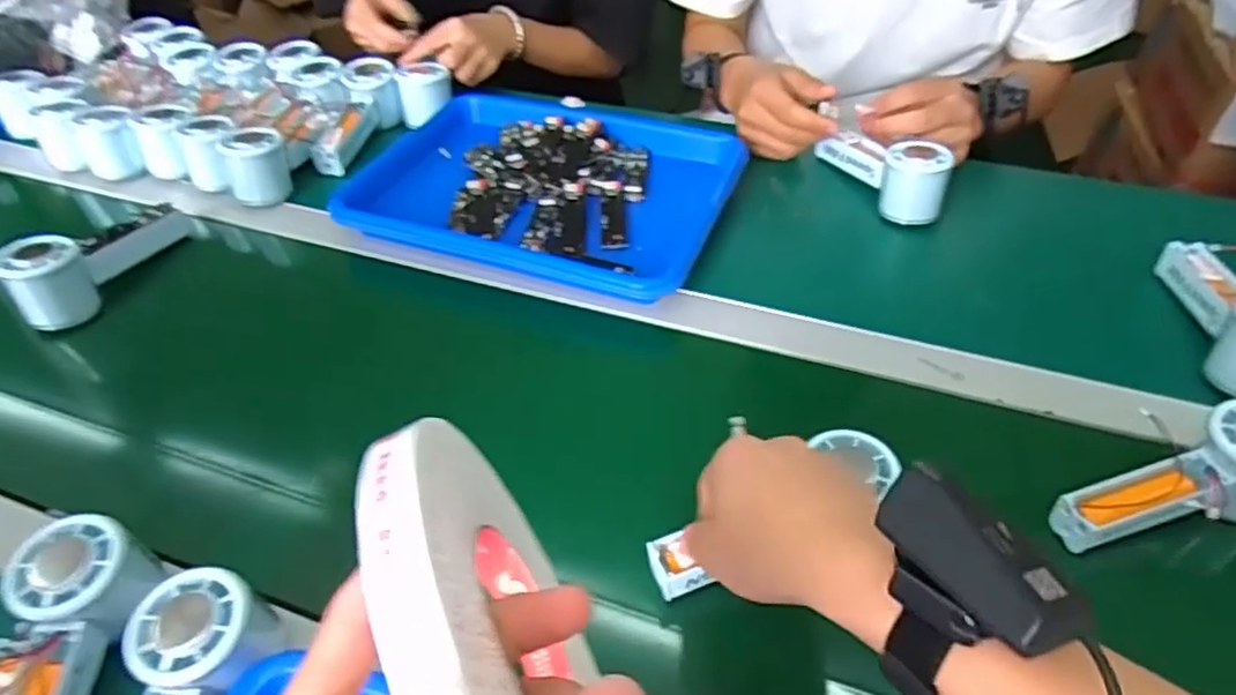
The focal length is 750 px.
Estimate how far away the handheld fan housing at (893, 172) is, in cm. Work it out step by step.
Opposite edges: (813, 149), (955, 166)
Actual size ≈ 13.5 cm
Size in pixels = √((955 − 813)² + (166 − 149)²) = 143 px
Distance from the camera = focal length × actual size / size in pixels = 750 × 13.5 / 143 = 70.8 cm
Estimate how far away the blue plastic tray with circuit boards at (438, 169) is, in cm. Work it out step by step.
Opposite edges: (352, 174), (701, 250)
Actual size ≈ 34.7 cm
Size in pixels = √((701 − 352)² + (250 − 174)²) = 357 px
Distance from the camera = focal length × actual size / size in pixels = 750 × 34.7 / 357 = 72.9 cm
